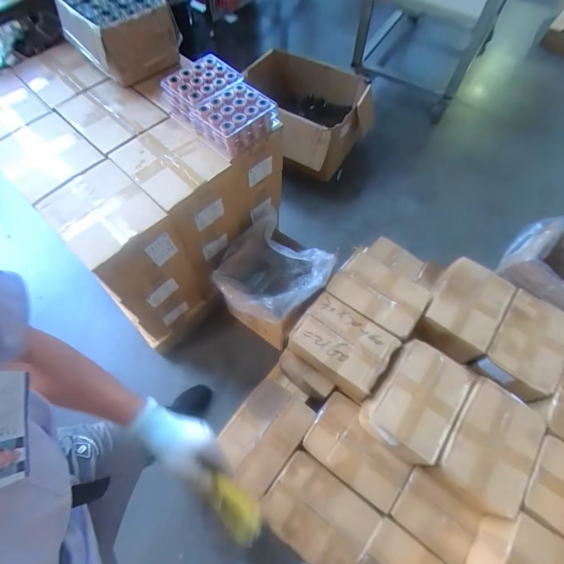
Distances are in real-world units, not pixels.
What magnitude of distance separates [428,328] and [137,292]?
0.856 metres

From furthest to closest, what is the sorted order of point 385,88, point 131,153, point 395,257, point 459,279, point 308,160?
1. point 385,88
2. point 308,160
3. point 395,257
4. point 459,279
5. point 131,153

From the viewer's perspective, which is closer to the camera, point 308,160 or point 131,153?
point 131,153

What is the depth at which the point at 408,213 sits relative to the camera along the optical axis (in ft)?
5.730

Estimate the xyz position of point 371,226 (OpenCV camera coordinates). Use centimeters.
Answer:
(44.9, -27.5, 170.5)

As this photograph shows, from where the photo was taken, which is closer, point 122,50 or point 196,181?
point 196,181

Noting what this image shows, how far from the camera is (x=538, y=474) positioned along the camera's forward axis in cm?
83.1

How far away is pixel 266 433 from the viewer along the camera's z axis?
3.267 feet

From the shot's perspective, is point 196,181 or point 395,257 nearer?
point 196,181

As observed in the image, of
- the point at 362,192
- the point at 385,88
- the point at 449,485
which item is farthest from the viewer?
the point at 385,88

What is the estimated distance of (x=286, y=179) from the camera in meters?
1.683

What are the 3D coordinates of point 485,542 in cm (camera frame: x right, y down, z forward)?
(48.8, 62.4, 81.6)

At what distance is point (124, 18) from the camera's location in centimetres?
99.2

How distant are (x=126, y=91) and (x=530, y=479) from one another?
5.195 feet

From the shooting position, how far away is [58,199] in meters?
0.884

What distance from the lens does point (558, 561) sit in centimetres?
76.0

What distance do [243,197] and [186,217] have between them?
0.267 m

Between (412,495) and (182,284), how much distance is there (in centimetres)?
89.7

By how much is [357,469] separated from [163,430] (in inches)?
26.16

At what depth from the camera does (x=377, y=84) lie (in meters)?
2.084

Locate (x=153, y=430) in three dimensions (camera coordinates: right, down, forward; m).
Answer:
(-0.176, 0.203, 0.467)

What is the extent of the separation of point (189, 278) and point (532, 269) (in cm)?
110.8

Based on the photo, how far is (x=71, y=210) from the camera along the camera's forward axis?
87.1cm
